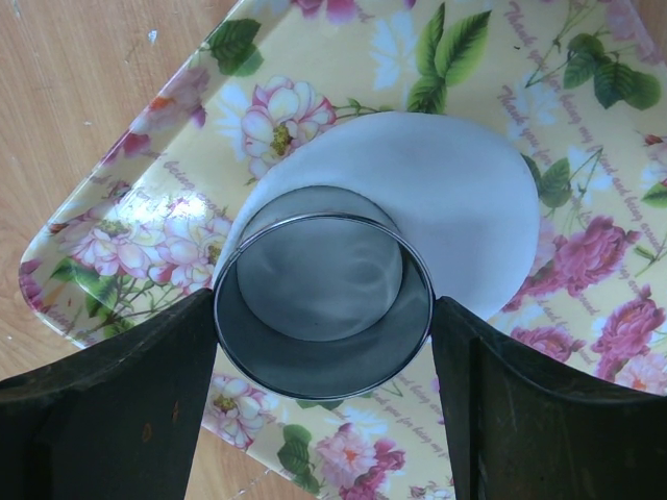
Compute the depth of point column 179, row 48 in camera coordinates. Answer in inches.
Roughly 5.7 inches.

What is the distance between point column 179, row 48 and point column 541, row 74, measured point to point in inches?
Roughly 4.8 inches.

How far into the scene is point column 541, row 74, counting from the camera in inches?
Roughly 6.0 inches.

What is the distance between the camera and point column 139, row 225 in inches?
Roughly 6.5 inches.

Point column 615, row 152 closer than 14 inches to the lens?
Yes.

